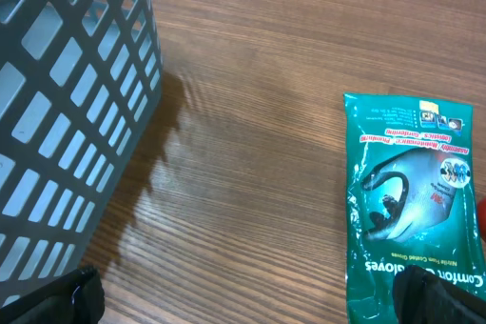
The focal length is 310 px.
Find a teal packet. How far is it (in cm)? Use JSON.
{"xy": [411, 203], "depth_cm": 29.8}
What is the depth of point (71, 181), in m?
0.213
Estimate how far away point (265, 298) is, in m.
0.285
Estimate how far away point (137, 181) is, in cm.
32.0
